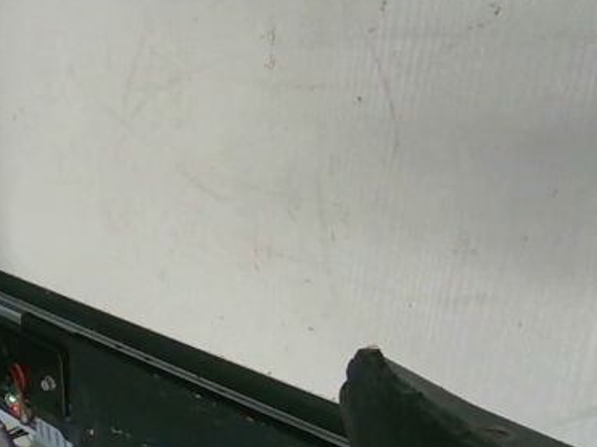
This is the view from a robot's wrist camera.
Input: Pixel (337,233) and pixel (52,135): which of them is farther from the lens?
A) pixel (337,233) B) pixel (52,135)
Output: B) pixel (52,135)
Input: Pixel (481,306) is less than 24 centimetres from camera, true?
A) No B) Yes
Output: A) No
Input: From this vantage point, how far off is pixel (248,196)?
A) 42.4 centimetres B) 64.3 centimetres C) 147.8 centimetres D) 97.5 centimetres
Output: A) 42.4 centimetres
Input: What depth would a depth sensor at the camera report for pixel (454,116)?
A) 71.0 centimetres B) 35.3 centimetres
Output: B) 35.3 centimetres
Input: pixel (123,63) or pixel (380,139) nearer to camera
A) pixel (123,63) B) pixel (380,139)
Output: B) pixel (380,139)
